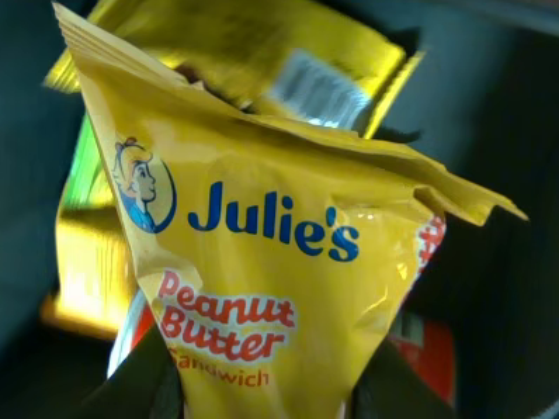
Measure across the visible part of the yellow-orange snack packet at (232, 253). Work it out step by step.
True span ≈ 4.2 cm
Endpoints: (181, 380), (287, 118)
Span in the image = √((287 − 181)² + (380 − 118)²) = 283 px
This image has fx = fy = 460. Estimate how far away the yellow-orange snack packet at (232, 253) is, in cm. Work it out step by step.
Depth = focal length × true span ÷ span in the image = 460 × 4.2 ÷ 283 = 6.8 cm
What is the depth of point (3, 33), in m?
0.140
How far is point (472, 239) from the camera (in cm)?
16.2
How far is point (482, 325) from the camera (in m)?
0.162
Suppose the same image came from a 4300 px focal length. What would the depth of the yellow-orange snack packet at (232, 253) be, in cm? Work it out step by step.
Depth = focal length × true span ÷ span in the image = 4300 × 4.2 ÷ 283 = 63.8 cm
